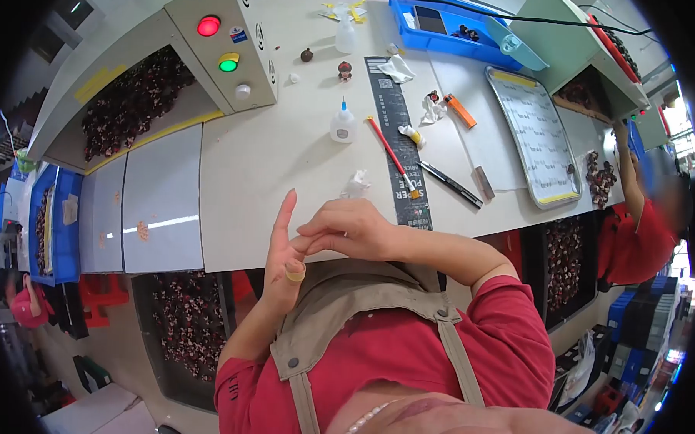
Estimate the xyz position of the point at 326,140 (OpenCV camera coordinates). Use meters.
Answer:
(-0.036, -0.131, 0.394)

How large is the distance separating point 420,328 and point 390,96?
397 mm

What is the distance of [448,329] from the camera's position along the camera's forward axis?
0.747ft

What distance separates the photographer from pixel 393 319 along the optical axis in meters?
0.259

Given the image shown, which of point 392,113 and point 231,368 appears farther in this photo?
point 392,113

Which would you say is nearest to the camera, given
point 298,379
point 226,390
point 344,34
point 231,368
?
point 298,379

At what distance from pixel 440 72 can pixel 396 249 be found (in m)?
0.410

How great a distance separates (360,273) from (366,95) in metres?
0.357

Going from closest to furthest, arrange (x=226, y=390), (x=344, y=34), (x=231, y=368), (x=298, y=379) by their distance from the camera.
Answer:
(x=298, y=379)
(x=226, y=390)
(x=231, y=368)
(x=344, y=34)

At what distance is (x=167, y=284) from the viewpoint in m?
0.610

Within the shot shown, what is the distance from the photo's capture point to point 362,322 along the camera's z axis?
0.266m

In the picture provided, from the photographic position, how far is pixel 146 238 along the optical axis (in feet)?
1.170

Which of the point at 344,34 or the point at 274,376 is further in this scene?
the point at 344,34

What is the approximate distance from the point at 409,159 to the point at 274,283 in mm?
294

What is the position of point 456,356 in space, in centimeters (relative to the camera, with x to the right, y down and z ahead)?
(11.1, 14.0, 19.1)

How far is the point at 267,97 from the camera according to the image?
36.9 cm

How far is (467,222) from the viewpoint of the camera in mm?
383

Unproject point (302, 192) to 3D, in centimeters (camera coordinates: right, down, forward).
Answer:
(-7.3, -4.0, 38.0)

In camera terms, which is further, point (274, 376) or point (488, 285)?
point (488, 285)

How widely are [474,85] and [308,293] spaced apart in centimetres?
58.2

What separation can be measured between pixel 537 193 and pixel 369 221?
0.416 metres

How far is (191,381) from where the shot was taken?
0.562 meters

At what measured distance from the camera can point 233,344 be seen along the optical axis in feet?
0.964
